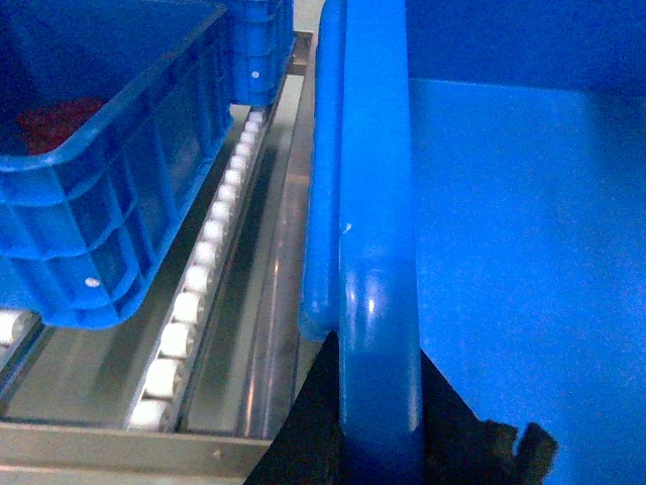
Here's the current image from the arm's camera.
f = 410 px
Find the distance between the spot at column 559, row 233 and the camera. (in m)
The camera is 0.264 metres from the spot at column 559, row 233.
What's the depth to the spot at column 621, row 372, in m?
About 0.229 metres from the camera.
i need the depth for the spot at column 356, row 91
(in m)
The spot at column 356, row 91 sits about 0.092 metres away.
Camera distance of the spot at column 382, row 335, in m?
It's about 0.074 metres away.
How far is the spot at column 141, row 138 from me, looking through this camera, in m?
That's 0.343 metres.
